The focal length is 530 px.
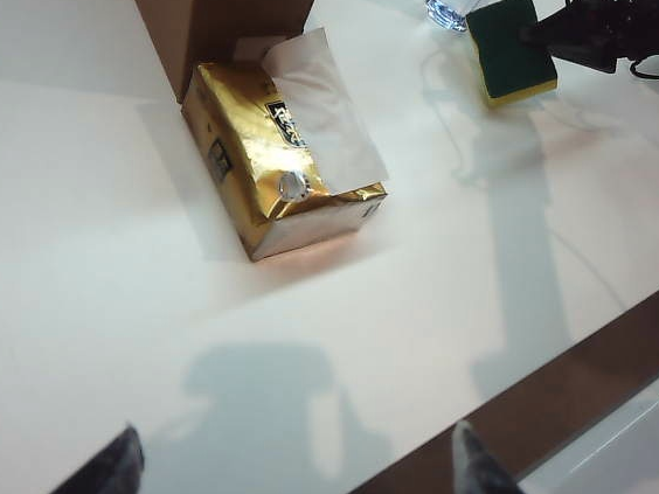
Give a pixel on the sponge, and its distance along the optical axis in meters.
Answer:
(510, 48), 0.536 meters

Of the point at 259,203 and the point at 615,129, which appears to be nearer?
the point at 259,203

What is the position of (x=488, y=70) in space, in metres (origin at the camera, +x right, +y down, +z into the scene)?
(0.165, -0.182, 0.540)

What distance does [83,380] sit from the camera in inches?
12.33

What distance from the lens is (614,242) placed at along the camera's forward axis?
0.547m

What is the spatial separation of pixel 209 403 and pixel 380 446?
117 mm

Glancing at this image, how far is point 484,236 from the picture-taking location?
48.1 centimetres

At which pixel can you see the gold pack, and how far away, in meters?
(283, 159), 0.357 meters

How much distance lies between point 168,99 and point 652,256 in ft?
1.670

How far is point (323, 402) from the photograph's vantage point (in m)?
0.358

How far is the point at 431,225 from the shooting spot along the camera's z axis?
46.3 cm

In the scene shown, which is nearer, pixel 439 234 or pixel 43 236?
pixel 43 236

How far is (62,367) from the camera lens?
1.024 ft

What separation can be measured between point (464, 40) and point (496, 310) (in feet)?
1.102

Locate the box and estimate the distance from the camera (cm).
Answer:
[222,1], 34.5 cm

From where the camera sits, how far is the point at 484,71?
1.778 ft

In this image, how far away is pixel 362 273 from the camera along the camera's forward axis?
0.415m

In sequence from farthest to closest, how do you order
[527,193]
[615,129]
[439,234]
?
[615,129]
[527,193]
[439,234]

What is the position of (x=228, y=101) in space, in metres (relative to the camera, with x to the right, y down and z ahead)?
(-0.069, -0.101, 0.366)

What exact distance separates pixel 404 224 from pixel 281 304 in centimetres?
13.8
